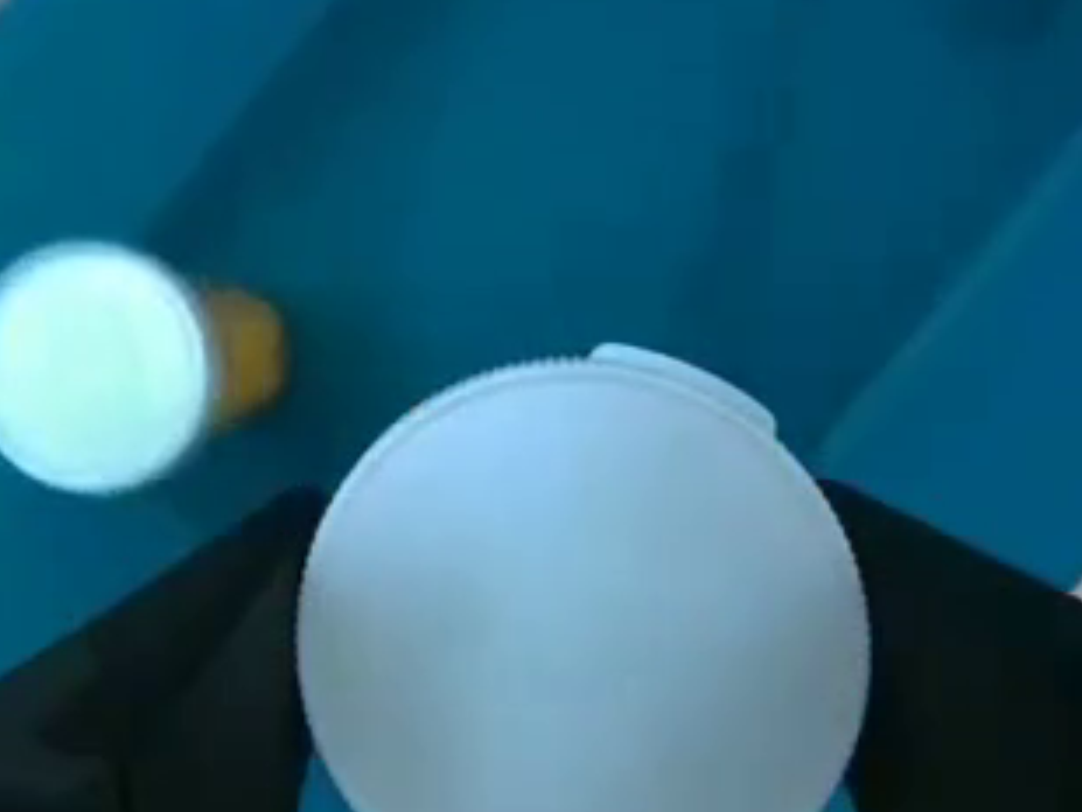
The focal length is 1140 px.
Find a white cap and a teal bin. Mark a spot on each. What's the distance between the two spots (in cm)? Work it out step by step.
White cap: pixel (583, 610), depth ≈ 8.6 cm
Teal bin: pixel (870, 47), depth ≈ 18.2 cm
Gap across the image ≈ 8.9 cm
Depth gap = 18.2 − 8.6 = 9.6 cm
Distance = √(gap across the image² + depth gap²) = √(8.9² + 9.6²) = 13.1 cm
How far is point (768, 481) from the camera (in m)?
0.086
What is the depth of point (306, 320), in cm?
18.5
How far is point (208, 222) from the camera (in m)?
0.185
